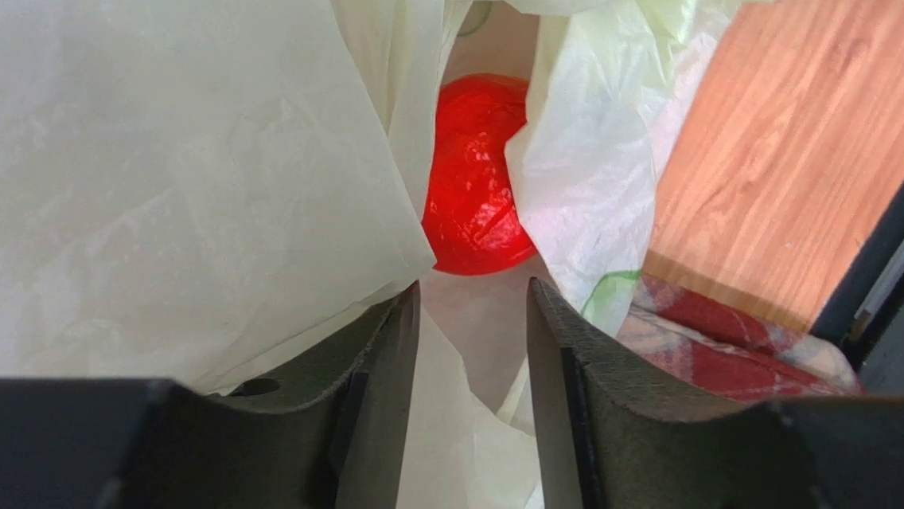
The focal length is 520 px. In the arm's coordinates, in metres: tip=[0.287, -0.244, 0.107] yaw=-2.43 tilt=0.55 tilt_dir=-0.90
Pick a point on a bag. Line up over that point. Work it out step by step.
Bag: at (175, 151)
Going straight down, the gripper lands at: (472, 260)
Error right in the image: about -0.102 m
Error up in the image: about 0.034 m
Image right, in the arm's axes = (cos(yaw), sin(yaw)) = (cos(-2.43), sin(-2.43)) = (-0.757, -0.653)
Image up, in the arm's axes = (-sin(yaw), cos(yaw)) = (0.653, -0.757)
Move = error right * image right + error up * image up = -0.102 * (-0.757, -0.653) + 0.034 * (0.653, -0.757) = (0.099, 0.041) m
Target = tip + move = (0.287, -0.244) + (0.099, 0.041) = (0.386, -0.203) m
Distance to move = sqrt(0.099^2 + 0.041^2) = 0.107 m
Lined up before the move (within 0.02 m)? 0.107 >= 0.02, so no
